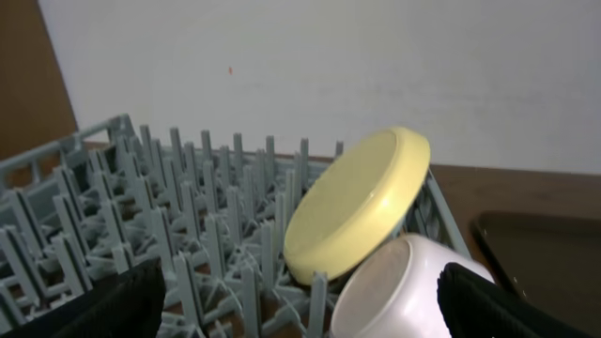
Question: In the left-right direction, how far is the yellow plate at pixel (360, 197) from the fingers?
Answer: With respect to the gripper tips, the lateral displacement of the yellow plate at pixel (360, 197) is 45 mm right.

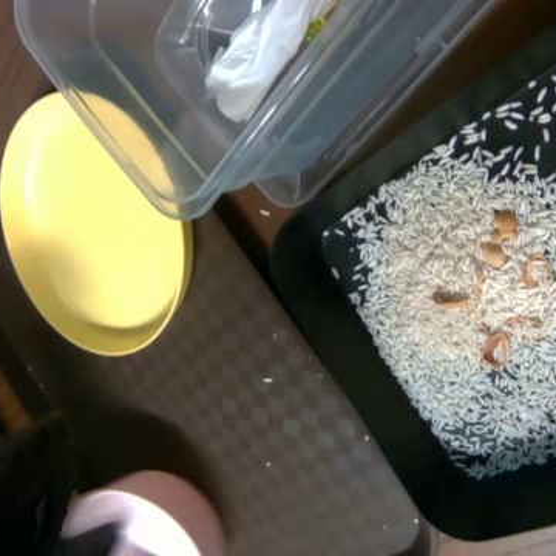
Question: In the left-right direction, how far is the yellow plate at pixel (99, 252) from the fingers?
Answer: With respect to the gripper tips, the lateral displacement of the yellow plate at pixel (99, 252) is 164 mm left.

